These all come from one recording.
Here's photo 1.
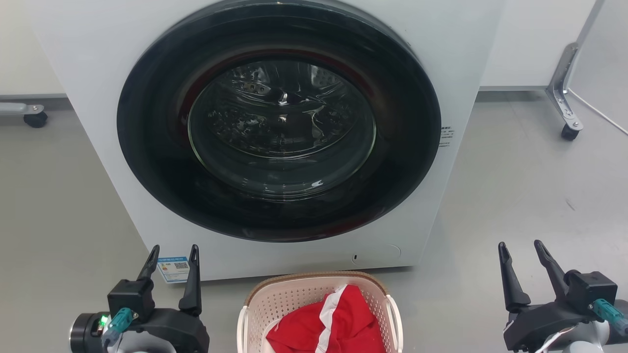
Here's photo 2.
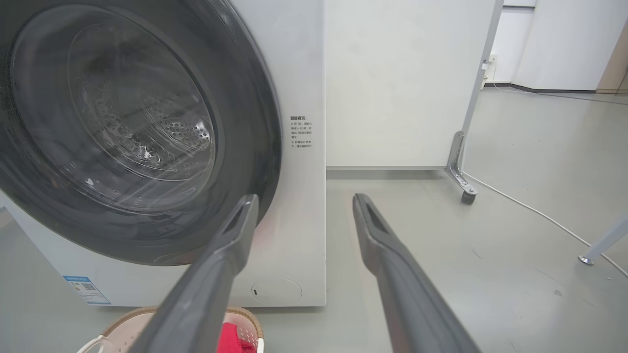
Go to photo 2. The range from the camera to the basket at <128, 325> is 43.5cm.
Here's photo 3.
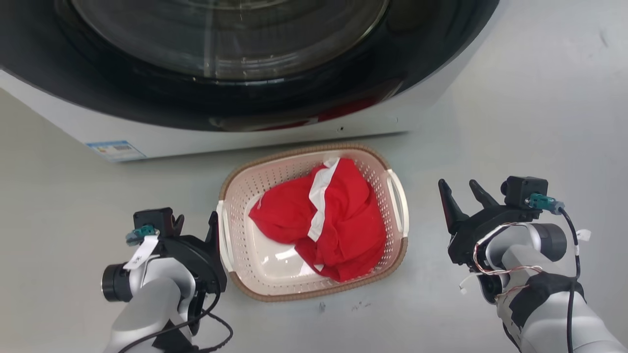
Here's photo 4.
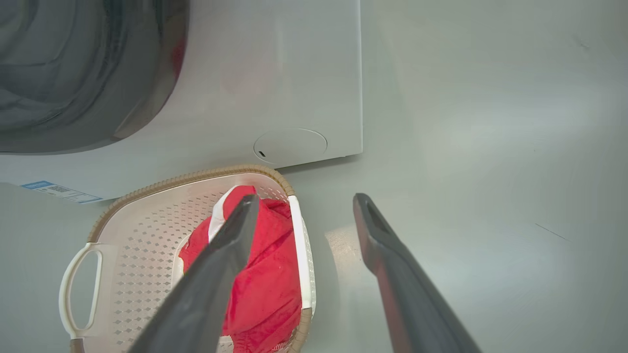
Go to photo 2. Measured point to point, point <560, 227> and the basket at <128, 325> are 123.9cm apart.
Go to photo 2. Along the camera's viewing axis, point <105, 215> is 42.6cm out.
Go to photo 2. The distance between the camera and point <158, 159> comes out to 42.9cm.
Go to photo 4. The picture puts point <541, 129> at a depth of 37.4cm.
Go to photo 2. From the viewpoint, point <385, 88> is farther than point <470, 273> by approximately 22.4cm.
